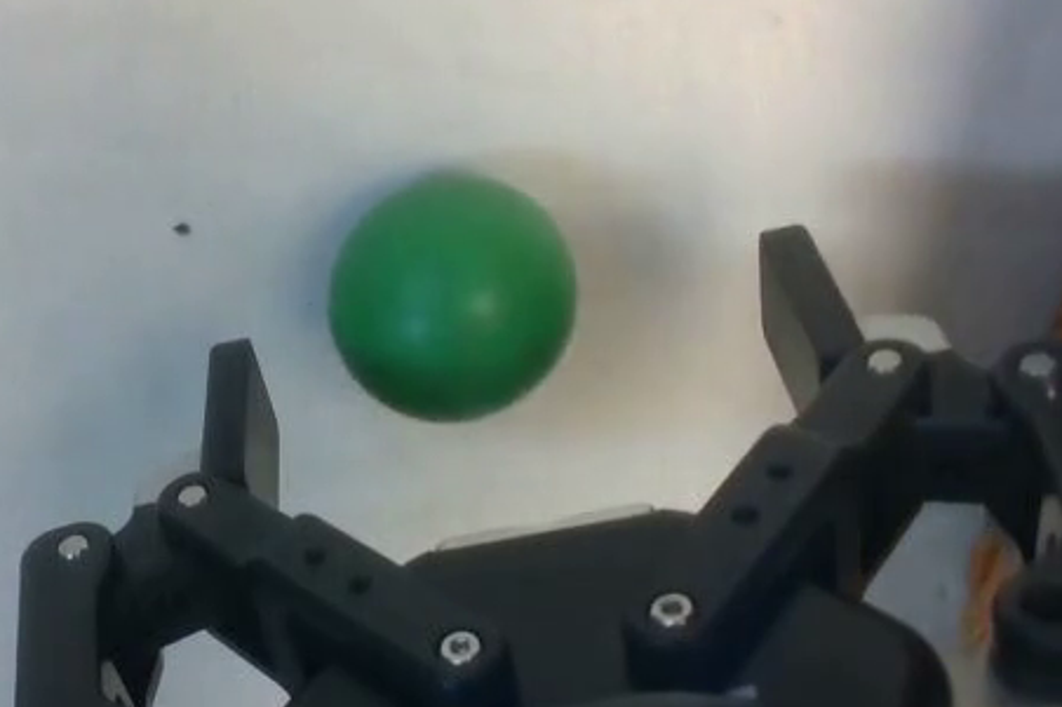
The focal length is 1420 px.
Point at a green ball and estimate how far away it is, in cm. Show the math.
Pixel: (449, 292)
Opposite edges: (363, 386), (543, 207)
Span in pixels = √((543 − 363)² + (386 − 207)²) = 254 px
Physical span ≈ 4.4 cm
Distance = focal length × physical span / span in pixels = 1420 × 4.4 / 254 = 24.6 cm
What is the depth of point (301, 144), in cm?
26.1
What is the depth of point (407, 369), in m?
0.245
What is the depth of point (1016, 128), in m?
0.254
